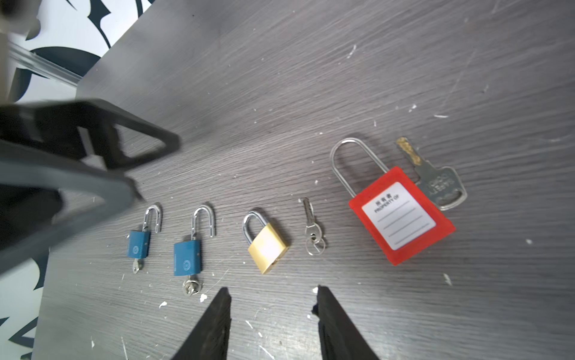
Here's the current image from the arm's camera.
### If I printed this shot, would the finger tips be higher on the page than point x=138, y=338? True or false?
true

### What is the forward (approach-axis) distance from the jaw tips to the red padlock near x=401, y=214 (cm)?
3.9 cm

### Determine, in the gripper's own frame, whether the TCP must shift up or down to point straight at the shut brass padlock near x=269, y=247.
down

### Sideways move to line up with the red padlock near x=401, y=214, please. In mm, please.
right by 79 mm

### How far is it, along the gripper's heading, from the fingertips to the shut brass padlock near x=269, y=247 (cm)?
7.3 cm

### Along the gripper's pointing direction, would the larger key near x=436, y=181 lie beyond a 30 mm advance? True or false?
true

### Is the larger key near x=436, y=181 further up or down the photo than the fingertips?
up

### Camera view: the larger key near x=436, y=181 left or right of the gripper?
right

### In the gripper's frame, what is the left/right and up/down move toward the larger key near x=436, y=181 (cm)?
right by 10.8 cm, up by 2.9 cm

